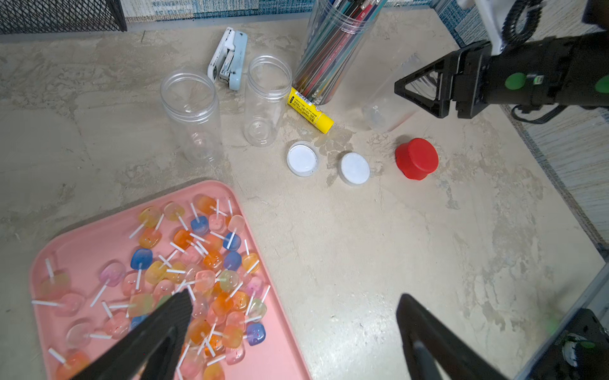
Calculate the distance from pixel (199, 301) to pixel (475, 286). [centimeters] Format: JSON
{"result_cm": 43.0}
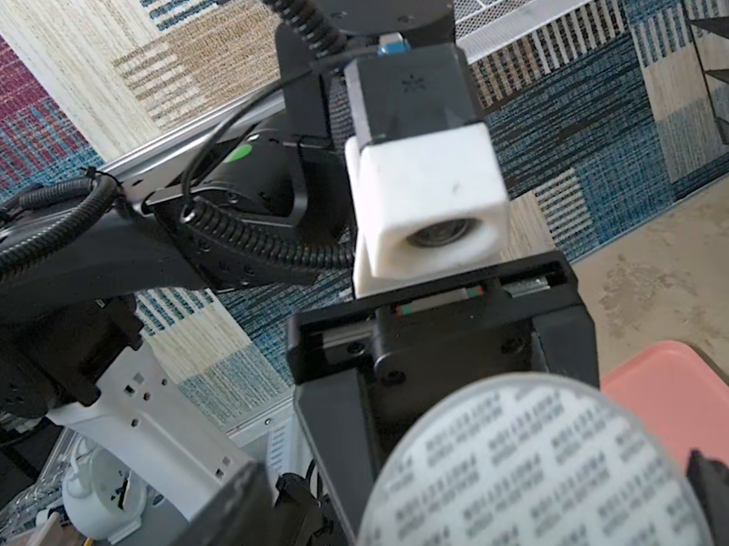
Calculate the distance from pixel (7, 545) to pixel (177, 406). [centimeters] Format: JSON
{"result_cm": 57.9}
